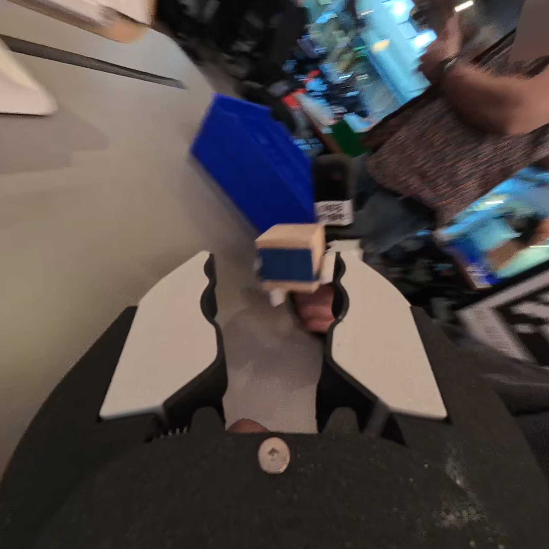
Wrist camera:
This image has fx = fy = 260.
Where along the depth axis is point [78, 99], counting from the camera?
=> approx. 33.5 cm
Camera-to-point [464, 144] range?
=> approx. 72.6 cm
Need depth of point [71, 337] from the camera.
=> approx. 20.4 cm
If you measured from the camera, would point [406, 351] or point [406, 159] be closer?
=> point [406, 351]
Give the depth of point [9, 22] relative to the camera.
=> approx. 32.1 cm
